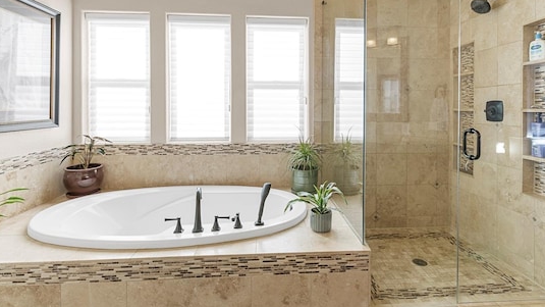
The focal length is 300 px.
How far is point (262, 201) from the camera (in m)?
1.947
